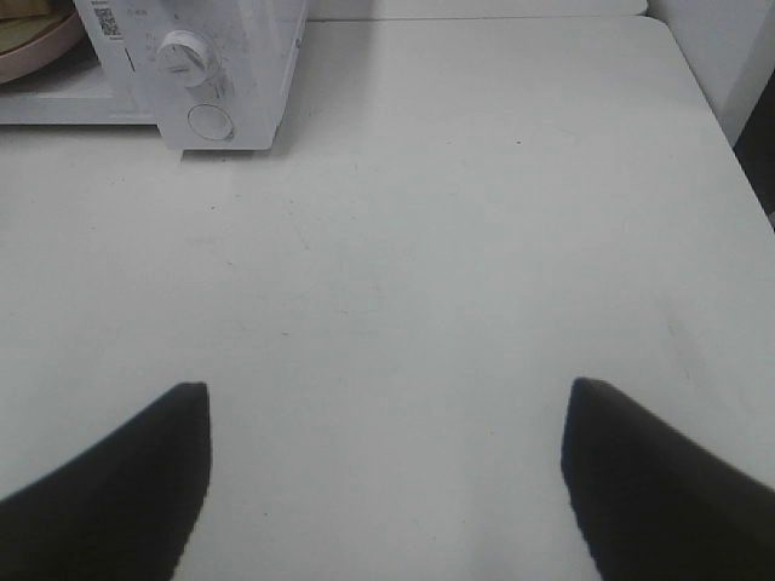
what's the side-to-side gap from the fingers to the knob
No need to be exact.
5 inches left
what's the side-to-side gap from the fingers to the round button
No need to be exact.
5 inches left
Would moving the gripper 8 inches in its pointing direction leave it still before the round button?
yes
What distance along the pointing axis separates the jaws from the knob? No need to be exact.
14 inches
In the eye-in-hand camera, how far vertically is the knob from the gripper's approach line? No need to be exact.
2 inches up
